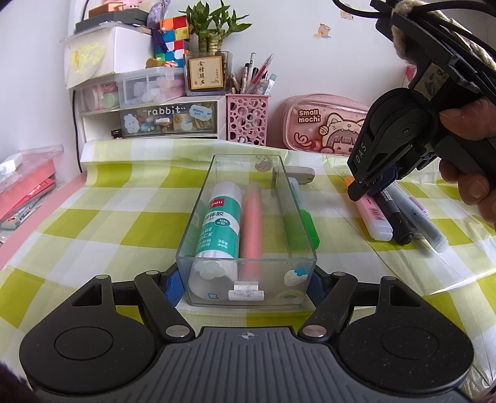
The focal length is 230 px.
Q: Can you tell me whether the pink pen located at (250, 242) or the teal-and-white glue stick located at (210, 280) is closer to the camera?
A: the teal-and-white glue stick
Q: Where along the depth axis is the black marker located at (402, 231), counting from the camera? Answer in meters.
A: 0.181 meters
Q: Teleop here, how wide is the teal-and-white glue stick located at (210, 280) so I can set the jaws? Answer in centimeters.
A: 2.7 centimeters
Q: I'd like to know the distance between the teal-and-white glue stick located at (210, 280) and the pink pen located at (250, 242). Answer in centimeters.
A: 5.3 centimeters
